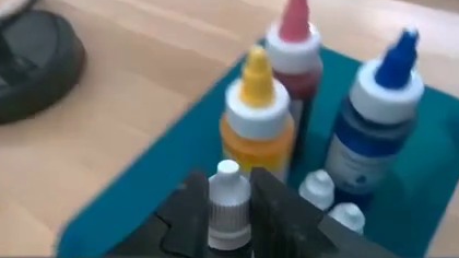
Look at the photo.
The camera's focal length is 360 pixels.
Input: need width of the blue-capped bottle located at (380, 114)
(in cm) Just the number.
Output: 3.1
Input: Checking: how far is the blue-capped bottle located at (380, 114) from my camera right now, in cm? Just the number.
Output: 15.3
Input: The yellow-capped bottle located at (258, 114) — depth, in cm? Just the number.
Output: 15.0
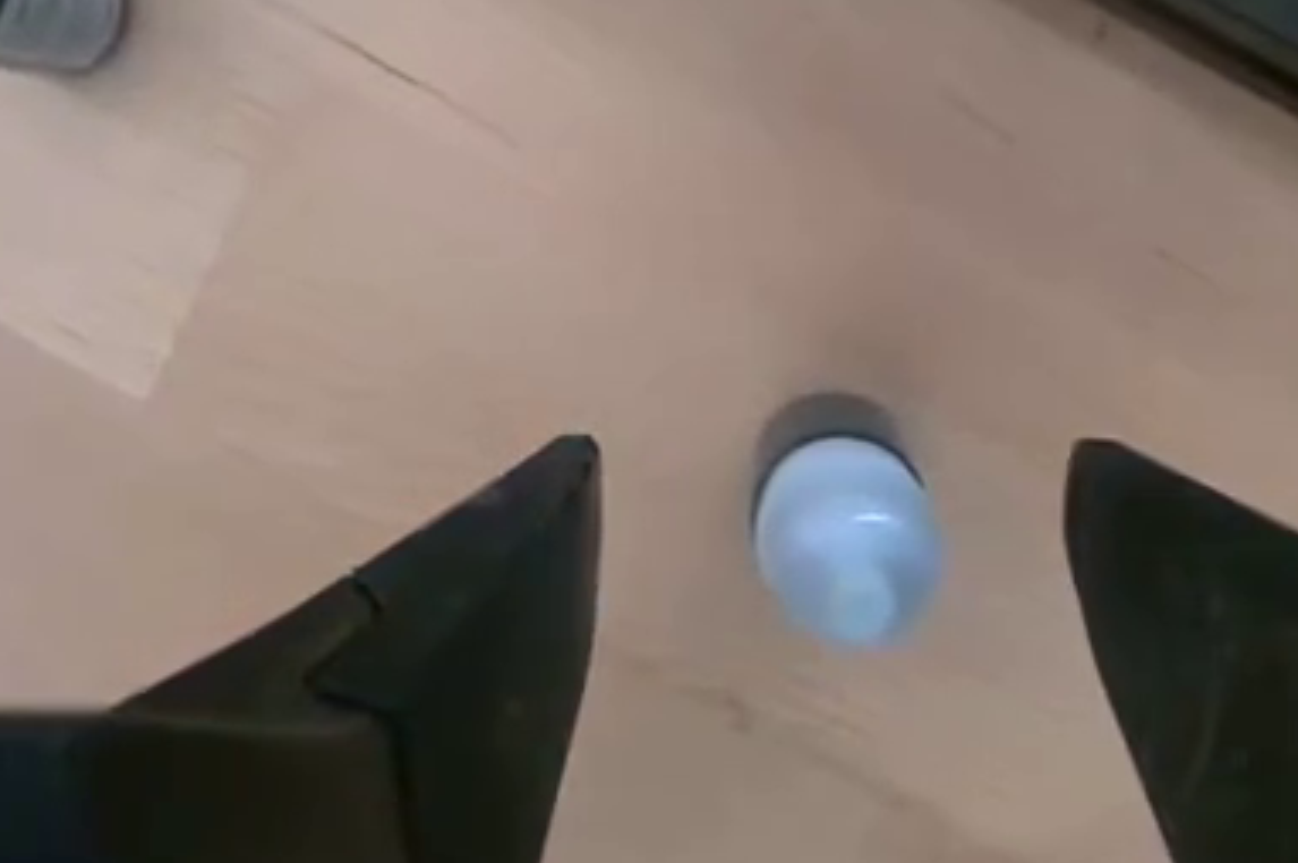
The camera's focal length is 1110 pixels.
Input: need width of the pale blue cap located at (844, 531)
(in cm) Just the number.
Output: 1.8
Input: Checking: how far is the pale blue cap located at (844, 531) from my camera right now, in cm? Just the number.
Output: 9.9
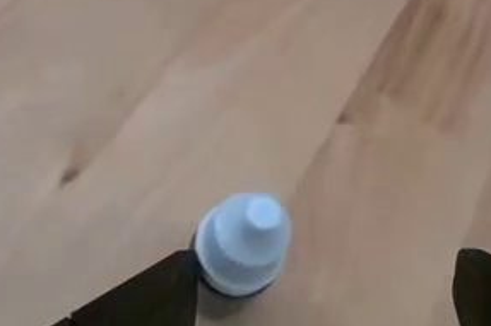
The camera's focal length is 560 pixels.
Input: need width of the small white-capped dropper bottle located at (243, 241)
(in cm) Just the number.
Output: 2.0
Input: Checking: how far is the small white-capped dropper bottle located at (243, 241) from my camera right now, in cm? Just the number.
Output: 10.5
